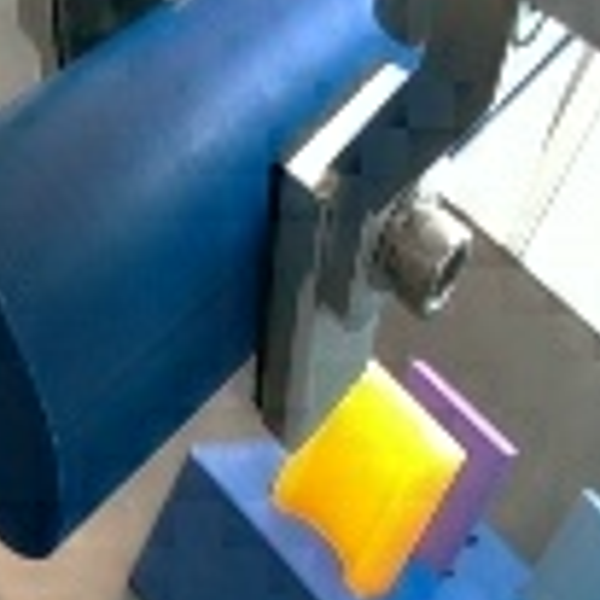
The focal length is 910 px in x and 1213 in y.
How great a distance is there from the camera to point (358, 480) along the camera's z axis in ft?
1.14

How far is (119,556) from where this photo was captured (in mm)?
354

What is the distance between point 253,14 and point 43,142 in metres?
0.04

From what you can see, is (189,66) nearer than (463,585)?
Yes

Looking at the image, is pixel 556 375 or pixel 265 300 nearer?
pixel 265 300

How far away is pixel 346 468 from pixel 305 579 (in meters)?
0.04

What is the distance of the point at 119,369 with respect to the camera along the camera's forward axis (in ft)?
0.34

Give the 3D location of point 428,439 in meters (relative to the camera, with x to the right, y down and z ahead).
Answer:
(0.045, 0.038, 0.330)

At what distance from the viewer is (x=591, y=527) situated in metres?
0.44

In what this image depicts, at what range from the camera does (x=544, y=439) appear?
56.2cm

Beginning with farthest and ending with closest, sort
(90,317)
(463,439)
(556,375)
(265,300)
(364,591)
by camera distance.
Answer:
(556,375) → (463,439) → (364,591) → (265,300) → (90,317)

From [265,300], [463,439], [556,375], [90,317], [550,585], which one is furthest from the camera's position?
[556,375]

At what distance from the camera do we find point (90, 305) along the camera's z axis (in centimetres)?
10.1

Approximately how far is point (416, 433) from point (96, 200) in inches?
9.67

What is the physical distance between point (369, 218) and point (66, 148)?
0.118 feet

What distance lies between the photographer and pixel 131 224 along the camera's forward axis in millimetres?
105

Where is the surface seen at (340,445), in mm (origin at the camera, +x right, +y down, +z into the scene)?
(15, 42, 349)

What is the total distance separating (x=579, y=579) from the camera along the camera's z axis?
0.44 m

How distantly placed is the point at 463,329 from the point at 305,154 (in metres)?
0.49

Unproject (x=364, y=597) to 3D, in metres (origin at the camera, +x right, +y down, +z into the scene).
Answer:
(0.023, 0.082, 0.334)

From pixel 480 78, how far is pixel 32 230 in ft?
0.17

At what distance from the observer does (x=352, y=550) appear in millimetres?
342

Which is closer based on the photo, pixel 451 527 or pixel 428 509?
pixel 428 509
